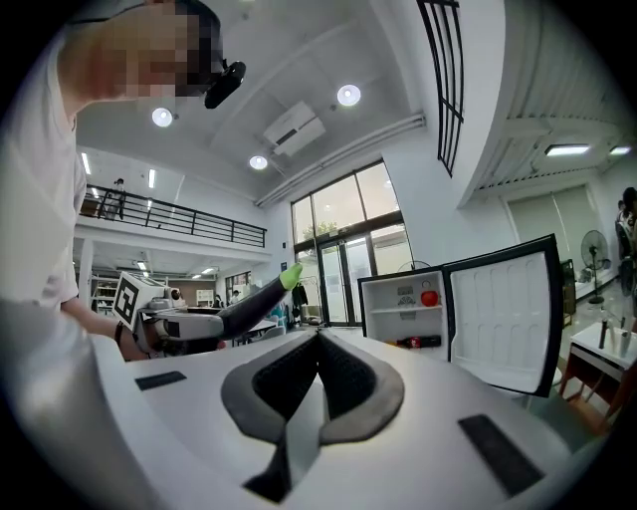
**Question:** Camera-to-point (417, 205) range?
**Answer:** 2.95 m

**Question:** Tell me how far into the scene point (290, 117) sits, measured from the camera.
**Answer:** 2.88 m

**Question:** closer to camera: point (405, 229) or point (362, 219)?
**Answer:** point (405, 229)

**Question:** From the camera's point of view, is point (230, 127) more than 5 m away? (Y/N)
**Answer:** N

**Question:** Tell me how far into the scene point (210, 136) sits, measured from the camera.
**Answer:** 2.87 m

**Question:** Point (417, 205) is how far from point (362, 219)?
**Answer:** 1.42 m

